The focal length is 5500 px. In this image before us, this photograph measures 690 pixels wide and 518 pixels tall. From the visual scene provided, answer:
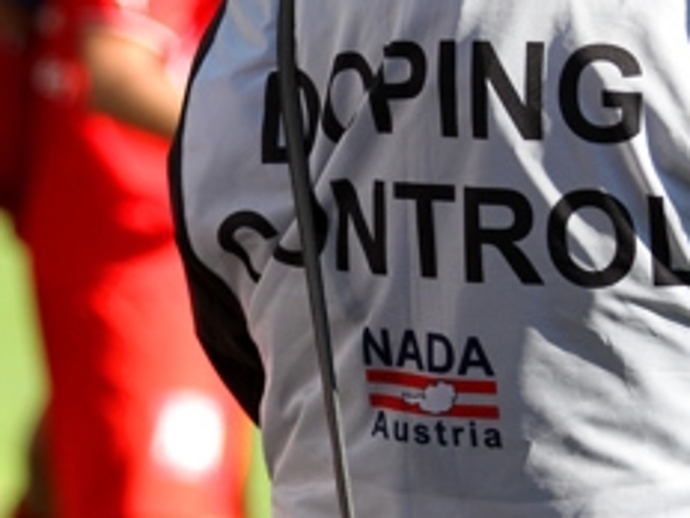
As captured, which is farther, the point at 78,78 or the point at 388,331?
the point at 78,78

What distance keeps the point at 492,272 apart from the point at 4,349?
65.9ft

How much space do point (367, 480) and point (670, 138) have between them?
19.5 inches

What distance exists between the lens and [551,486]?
4.36m

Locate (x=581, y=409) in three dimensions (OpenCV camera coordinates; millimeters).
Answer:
(187, 119, 4353)

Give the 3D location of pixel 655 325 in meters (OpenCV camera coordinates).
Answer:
(0.24, 0.05, 4.32)

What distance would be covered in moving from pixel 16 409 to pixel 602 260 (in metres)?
16.7

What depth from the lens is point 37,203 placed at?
941cm

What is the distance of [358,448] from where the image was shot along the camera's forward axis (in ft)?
15.0

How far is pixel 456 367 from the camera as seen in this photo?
174 inches

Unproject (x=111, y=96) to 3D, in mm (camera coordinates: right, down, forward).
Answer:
(-380, -264, 8966)

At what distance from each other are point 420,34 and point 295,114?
245mm

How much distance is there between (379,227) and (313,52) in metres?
0.18

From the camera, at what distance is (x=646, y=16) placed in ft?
13.9

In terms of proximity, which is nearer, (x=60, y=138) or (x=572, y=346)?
(x=572, y=346)

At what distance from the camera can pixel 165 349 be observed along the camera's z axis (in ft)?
29.6

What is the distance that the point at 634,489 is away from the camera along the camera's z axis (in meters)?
4.33

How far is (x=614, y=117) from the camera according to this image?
425 centimetres

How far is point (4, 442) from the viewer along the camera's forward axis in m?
19.4

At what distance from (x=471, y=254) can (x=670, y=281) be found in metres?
0.18
